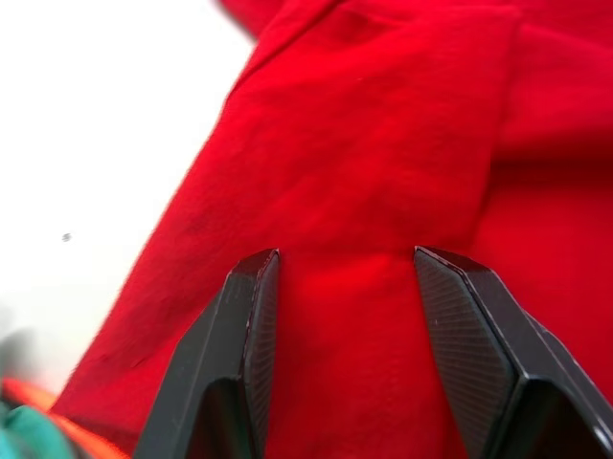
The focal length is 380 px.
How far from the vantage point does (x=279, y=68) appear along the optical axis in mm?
114

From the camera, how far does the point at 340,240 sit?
4.05 inches

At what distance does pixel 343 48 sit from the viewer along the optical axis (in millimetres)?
115

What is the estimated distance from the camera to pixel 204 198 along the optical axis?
10.1 cm

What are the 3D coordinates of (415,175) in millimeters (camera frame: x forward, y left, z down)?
(102, -29, -14)

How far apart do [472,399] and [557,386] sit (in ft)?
0.053

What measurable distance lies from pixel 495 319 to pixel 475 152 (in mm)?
52

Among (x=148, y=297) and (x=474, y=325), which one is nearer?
(x=474, y=325)

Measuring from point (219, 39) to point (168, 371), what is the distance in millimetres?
136

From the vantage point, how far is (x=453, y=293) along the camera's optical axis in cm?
7.5

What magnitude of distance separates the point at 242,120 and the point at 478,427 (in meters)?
0.093

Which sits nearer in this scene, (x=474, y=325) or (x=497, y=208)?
(x=474, y=325)

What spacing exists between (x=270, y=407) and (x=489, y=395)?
4.6 centimetres

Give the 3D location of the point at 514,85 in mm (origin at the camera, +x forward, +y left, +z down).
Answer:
(102, -57, -39)

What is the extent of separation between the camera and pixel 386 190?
103 millimetres

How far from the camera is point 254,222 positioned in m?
0.102

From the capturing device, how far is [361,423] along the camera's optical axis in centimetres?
8.5

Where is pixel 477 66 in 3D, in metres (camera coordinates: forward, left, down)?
(0.102, -0.047, -0.045)

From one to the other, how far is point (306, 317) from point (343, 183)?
0.038 m

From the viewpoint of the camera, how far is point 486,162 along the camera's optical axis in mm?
100
